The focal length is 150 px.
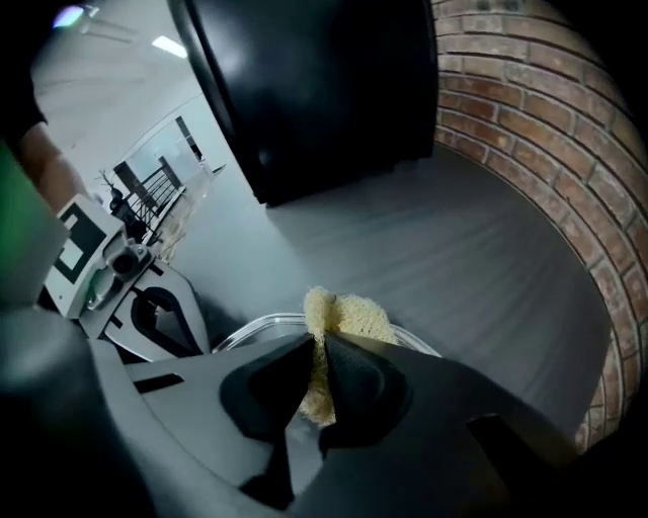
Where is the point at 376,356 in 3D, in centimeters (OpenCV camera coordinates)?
(2.6, 4.9, 6.4)

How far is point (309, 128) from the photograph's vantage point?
0.19m

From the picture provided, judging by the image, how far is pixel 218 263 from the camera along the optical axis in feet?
0.71

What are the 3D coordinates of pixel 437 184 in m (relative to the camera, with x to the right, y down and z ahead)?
(0.220, -0.135, 0.232)

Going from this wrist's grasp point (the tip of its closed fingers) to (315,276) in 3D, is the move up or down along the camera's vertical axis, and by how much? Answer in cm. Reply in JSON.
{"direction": "up", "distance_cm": 2.9}

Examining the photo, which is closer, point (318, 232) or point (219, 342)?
point (219, 342)

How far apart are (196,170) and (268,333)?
5.02 metres

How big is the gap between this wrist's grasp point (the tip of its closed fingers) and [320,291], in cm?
3.3

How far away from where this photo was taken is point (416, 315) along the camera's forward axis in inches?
4.92

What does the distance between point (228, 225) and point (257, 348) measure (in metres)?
0.28

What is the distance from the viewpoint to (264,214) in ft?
0.88

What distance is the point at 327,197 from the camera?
0.848 ft

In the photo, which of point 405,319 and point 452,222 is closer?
point 405,319

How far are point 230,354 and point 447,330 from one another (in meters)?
0.17

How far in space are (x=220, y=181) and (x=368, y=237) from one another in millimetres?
589

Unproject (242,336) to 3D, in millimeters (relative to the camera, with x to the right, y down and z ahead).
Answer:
(-83, 85, 139)

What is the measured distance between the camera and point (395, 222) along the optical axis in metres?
0.20

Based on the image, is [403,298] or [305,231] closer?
[403,298]

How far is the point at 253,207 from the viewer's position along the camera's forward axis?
29.2 cm

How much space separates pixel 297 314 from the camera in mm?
145

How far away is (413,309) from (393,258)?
61 mm

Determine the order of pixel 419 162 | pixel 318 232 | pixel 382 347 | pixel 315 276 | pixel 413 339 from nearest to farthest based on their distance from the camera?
pixel 382 347, pixel 413 339, pixel 315 276, pixel 318 232, pixel 419 162

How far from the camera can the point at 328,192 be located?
26.8 centimetres

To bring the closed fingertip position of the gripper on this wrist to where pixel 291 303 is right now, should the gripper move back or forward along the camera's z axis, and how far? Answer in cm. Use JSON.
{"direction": "forward", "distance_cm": 5.1}

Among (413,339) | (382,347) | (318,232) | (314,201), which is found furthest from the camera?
(314,201)

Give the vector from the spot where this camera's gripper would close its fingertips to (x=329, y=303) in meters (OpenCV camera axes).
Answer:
(0.013, -0.015, 0.012)

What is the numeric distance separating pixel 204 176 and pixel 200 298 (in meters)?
4.62
